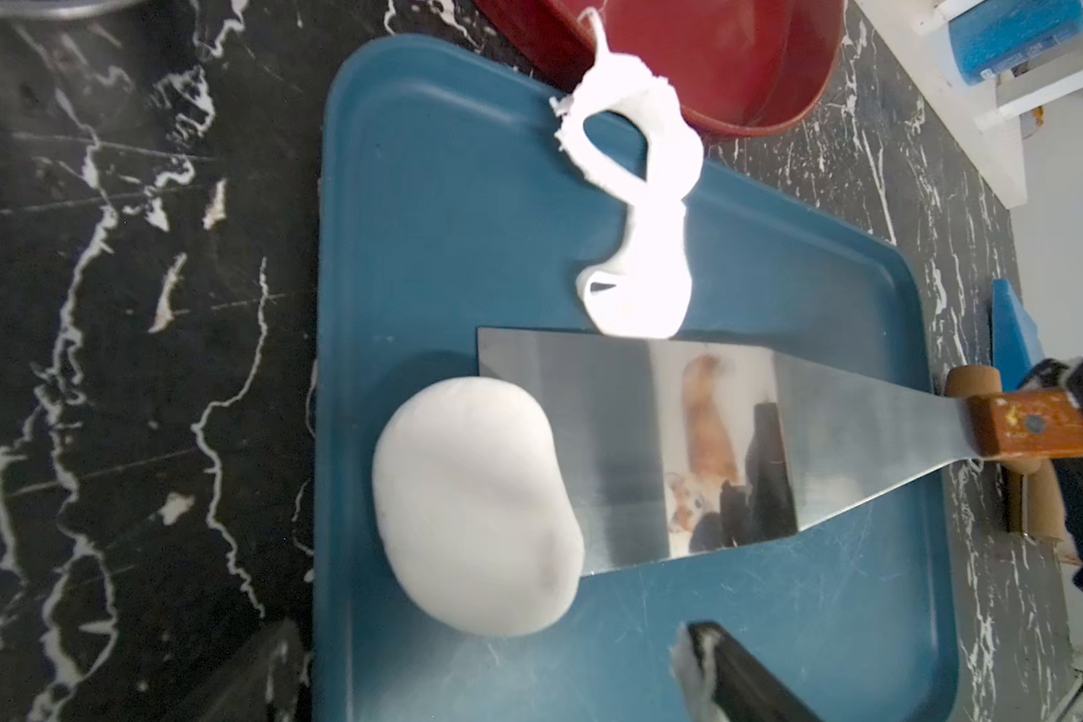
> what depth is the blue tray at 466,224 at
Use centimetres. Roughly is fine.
Looks like 14 cm.
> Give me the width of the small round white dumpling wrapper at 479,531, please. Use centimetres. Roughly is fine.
5 cm
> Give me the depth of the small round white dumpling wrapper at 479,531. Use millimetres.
About 120 mm.
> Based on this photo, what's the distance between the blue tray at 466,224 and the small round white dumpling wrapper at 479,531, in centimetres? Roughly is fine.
9 cm
